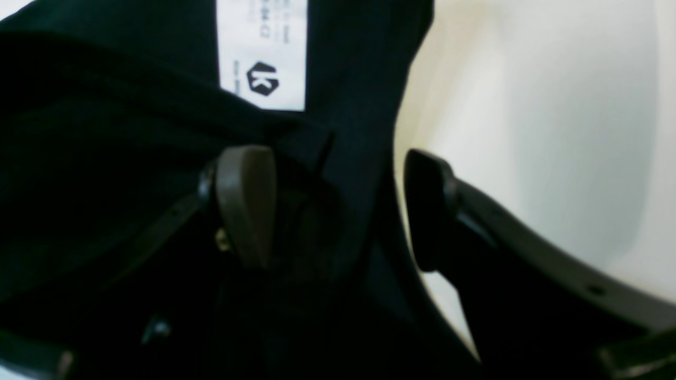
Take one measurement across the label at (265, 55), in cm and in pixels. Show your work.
True span: about 3.3 cm
Edge pixels: (218, 55), (306, 55)
Span in pixels = 306 - 218 = 88 px
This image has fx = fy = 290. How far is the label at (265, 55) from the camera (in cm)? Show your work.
Distance = focal length * true span / span in pixels = 290 * 3.3 / 88 = 10.9 cm
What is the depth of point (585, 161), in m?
0.134
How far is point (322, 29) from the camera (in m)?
0.108
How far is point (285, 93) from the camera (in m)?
0.108
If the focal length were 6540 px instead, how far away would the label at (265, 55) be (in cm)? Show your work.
Distance = focal length * true span / span in pixels = 6540 * 3.3 / 88 = 245.2 cm
